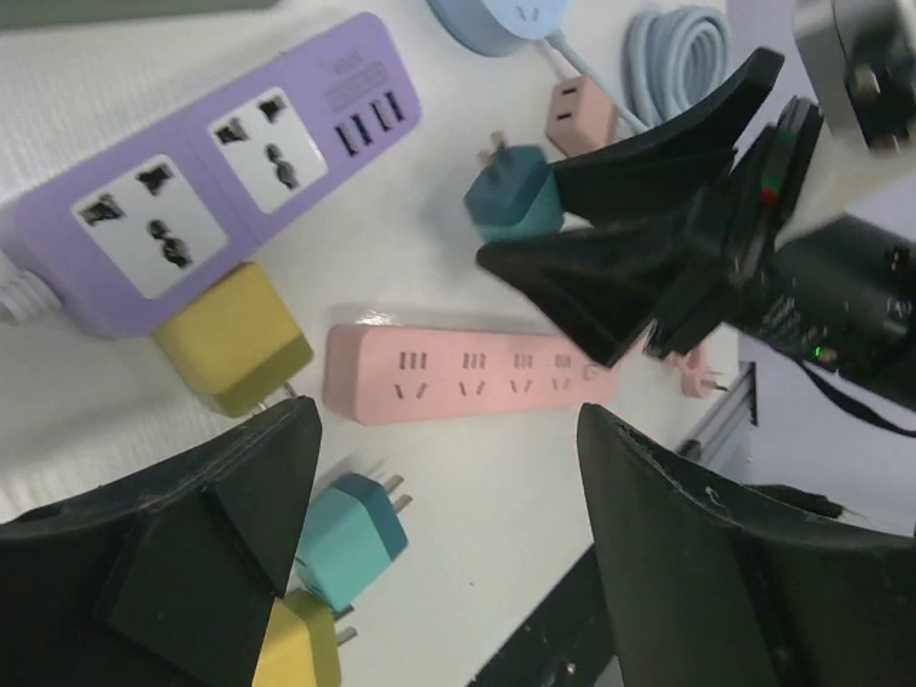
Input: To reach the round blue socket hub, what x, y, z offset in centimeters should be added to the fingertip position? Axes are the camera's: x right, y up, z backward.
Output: 1.9, 18.3, -13.9
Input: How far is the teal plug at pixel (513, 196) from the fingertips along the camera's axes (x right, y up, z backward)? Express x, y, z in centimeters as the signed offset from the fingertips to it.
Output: 2.5, 8.0, -8.7
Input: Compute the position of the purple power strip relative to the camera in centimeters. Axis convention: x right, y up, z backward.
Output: -10.1, 2.8, -16.6
